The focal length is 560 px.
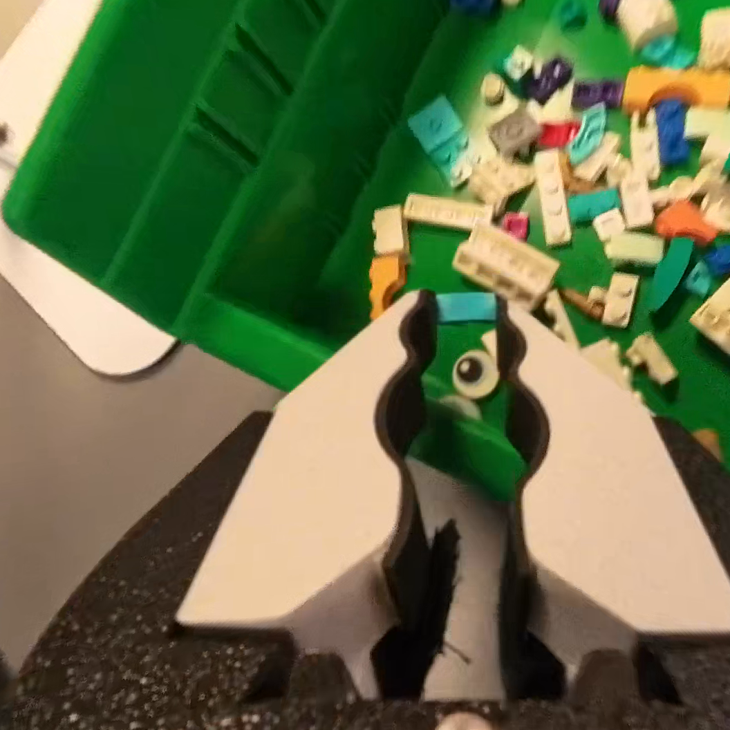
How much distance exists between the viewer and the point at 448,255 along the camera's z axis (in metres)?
0.20

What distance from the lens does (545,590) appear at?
0.07 m

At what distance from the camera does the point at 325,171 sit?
0.19 m

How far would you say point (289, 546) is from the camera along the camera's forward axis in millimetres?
75

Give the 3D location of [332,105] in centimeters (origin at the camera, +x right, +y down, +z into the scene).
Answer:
(-0.8, -8.3, 18.3)

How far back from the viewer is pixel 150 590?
73mm

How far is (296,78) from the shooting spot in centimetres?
16.8

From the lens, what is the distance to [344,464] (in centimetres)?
8.7

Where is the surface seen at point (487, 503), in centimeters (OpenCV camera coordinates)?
(4.2, 4.6, 18.2)

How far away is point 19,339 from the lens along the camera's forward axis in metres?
0.27

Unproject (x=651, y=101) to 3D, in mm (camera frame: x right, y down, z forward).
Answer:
(95, -87, 169)

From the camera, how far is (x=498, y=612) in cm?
17.6
